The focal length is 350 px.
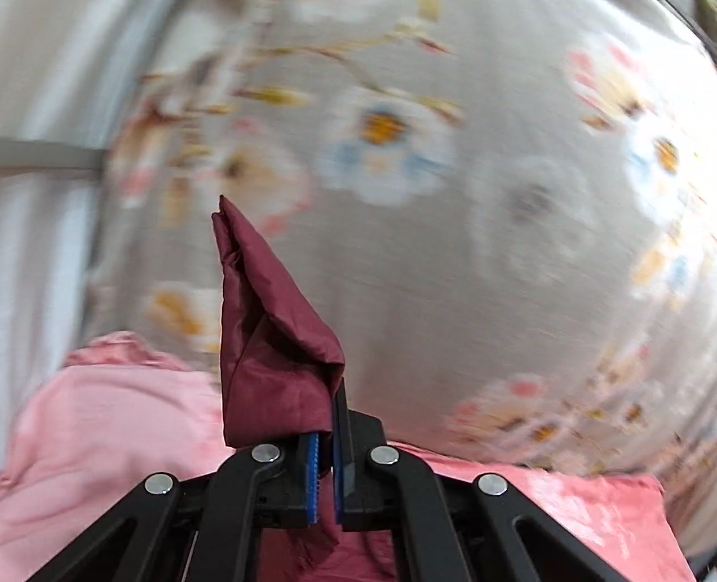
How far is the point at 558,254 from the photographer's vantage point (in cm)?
44.6

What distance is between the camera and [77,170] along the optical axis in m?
0.314

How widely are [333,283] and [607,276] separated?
0.447 metres

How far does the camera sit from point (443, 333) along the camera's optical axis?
50.4 cm

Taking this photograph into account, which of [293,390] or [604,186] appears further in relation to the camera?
[604,186]

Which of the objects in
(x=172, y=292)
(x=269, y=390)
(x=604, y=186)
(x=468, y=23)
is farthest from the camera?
(x=172, y=292)

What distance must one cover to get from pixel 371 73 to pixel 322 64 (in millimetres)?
64

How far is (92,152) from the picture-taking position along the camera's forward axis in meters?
0.322

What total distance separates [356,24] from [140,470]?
0.663 metres

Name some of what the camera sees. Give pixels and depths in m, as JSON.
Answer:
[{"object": "pink blanket", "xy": [101, 436], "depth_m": 0.353}, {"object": "grey floral bedspread", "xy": [439, 183], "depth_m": 0.427}]

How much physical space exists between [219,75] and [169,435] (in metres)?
0.520

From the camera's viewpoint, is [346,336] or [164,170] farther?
[346,336]

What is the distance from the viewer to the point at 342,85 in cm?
38.9

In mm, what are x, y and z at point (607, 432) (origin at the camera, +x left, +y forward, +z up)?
(-637, 649, -347)

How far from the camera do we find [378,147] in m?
0.417

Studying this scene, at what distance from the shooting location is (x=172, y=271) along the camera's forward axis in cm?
48.5

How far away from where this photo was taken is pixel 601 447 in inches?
26.27

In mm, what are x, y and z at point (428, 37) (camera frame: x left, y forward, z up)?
(-101, 360, 331)
